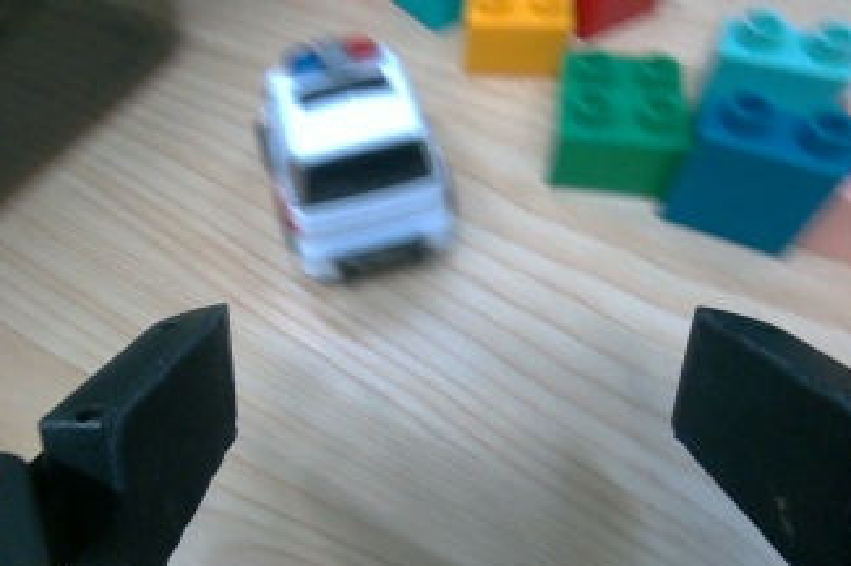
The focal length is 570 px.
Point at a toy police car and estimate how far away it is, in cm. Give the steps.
Pixel: (356, 155)
Edges: (321, 37), (379, 251)
Size in the image = sqrt((379 - 321)^2 + (251 - 37)^2) = 222 px
Actual size: about 5.1 cm
Distance from the camera = focal length * actual size / size in the image = 570 * 5.1 / 222 = 13.1 cm
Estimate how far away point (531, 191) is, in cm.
15.7
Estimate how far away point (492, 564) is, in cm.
10.8
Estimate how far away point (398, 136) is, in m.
0.120
